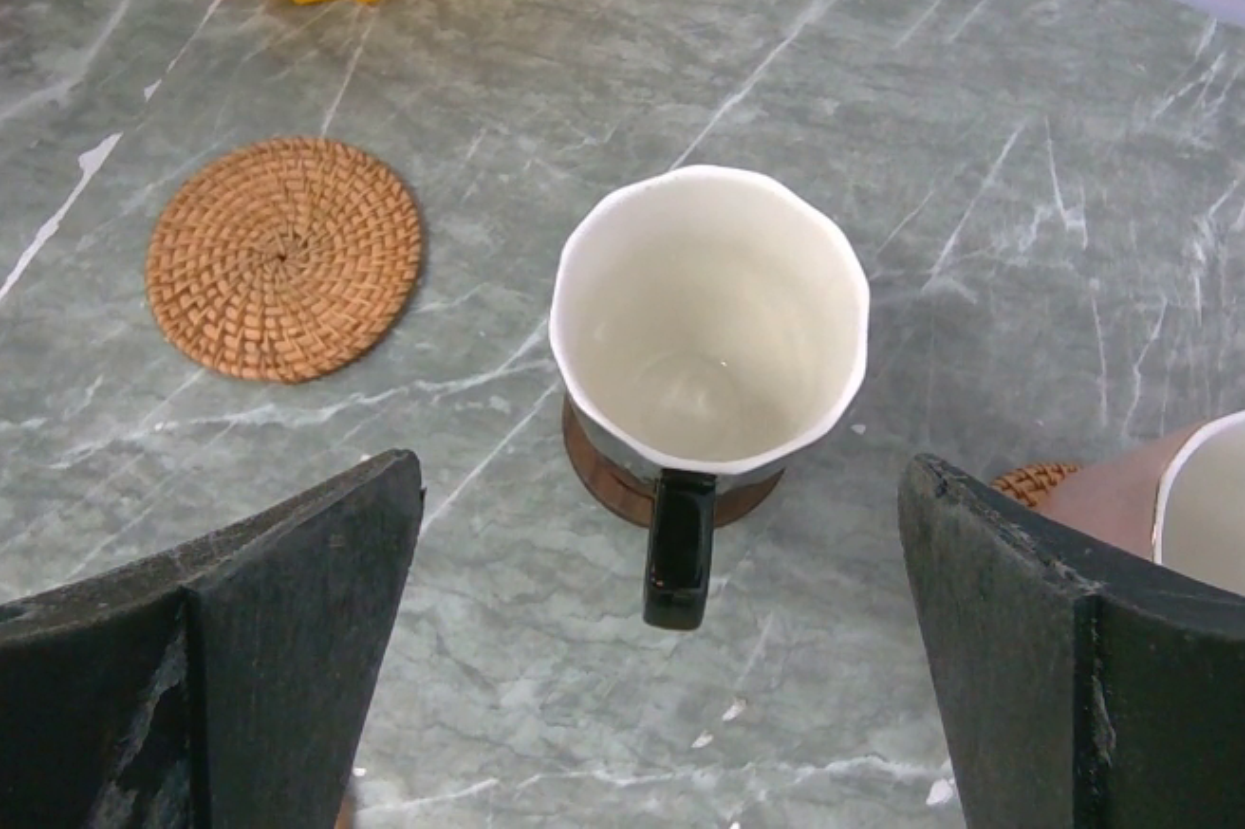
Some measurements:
Can I get the width of the woven coaster @ (287,241) (inches)?
4.2 inches
